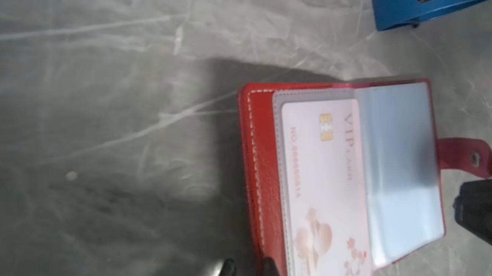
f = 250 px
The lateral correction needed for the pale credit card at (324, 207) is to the right.
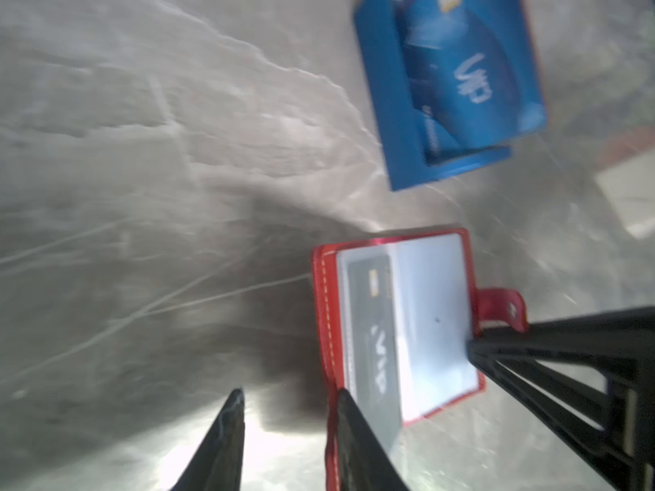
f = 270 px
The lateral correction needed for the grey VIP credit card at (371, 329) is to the right.
